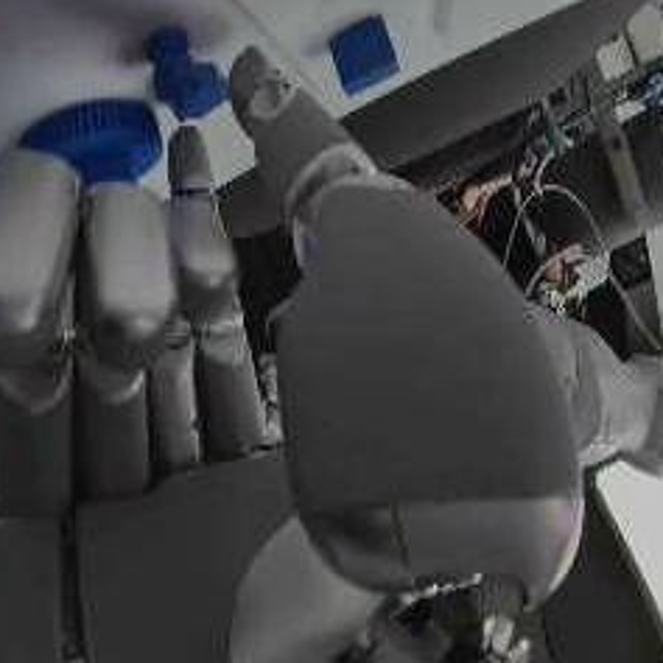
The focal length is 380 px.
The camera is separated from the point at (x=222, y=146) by 7.3 inches.
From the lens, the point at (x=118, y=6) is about 2.6 inches away.
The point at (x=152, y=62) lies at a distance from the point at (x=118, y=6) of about 0.8 inches.
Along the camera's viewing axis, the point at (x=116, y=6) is 2.6 inches out.
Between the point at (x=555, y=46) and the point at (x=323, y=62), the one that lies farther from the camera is the point at (x=555, y=46).
